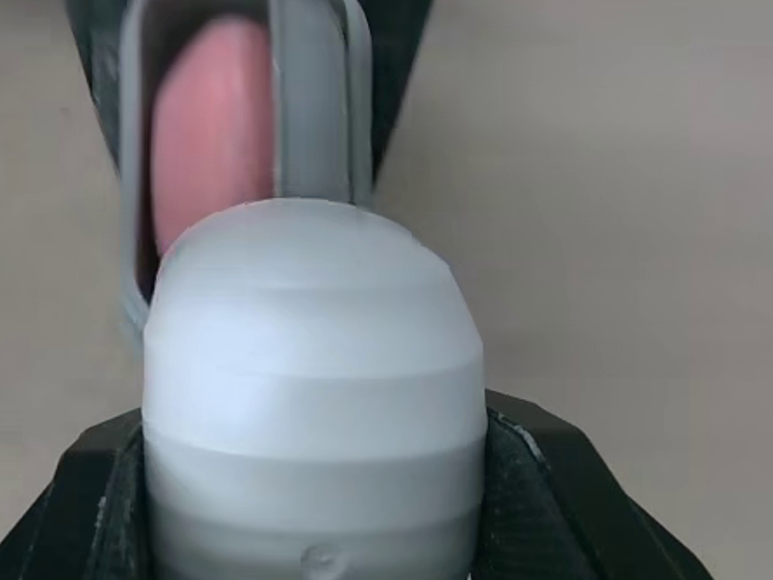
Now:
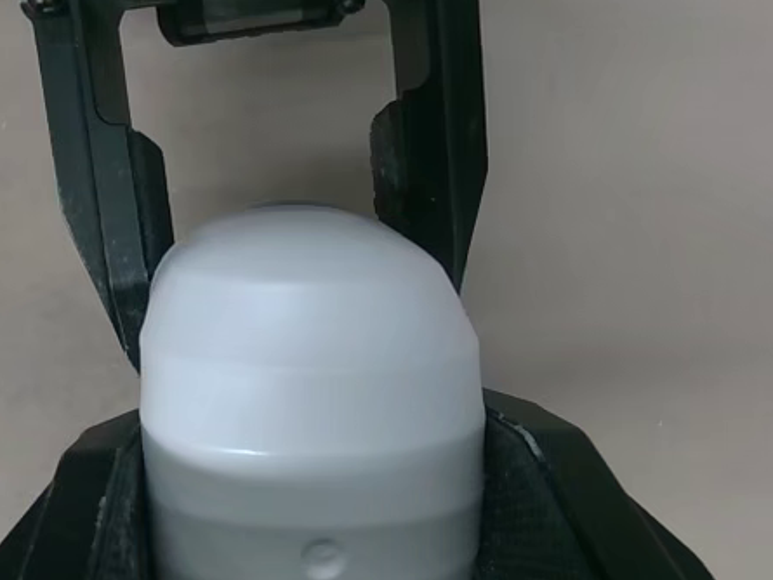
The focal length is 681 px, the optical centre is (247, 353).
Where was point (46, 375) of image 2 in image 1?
[94, 384]
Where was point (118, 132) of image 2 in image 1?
moved
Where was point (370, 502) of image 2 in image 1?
moved
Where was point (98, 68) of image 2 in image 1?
moved
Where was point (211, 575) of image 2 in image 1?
moved
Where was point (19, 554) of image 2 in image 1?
on the gripper
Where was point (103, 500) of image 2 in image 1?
on the gripper
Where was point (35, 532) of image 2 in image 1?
on the gripper
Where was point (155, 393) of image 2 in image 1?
on the gripper
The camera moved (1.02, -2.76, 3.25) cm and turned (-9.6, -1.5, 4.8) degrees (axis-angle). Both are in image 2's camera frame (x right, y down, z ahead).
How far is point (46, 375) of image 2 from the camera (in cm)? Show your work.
In image 1: (94, 384)
Lens distortion: small
Without the rotation = (94, 384) rotated by (9.6, 1.5, -4.8) degrees = (110, 282)
Parallax in y = 282 − 375 = -93 px
Pixels from centre = 282 − 353 = -71 px
Depth = (focal length × move down − pixels from centre × move ahead) / parallax = (681 × (-2.76) − (-71) × 3.25) / (-93) = (-1879.56 − (-230.75)) / (-93) = -1648.81 / (-93) = 17.7 cm
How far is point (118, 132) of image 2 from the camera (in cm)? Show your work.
In image 1: it moved, so can't triangulate
Depth by eye ≈ 10.3 cm
